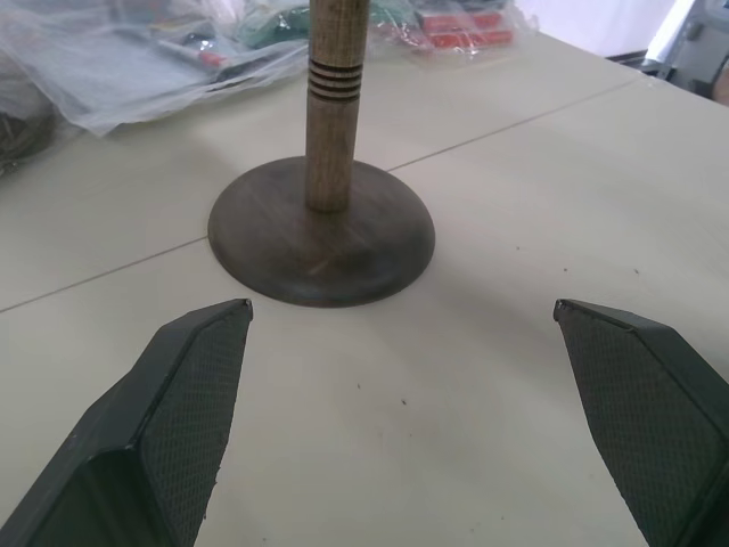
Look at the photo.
Which has the larger distance to the camera, point (402, 207) or point (247, 282)?
Answer:
point (402, 207)
Range to point (386, 230)? Give it in mm.
Answer:
312
Tell which is farther away: point (712, 458) or point (235, 219).
Answer:
point (235, 219)
How much farther into the scene does point (129, 43) lie than point (696, 369)? Give it in mm.
Answer:
371
dist point (386, 230) to point (235, 219)? Give it in mm.
Answer:
104
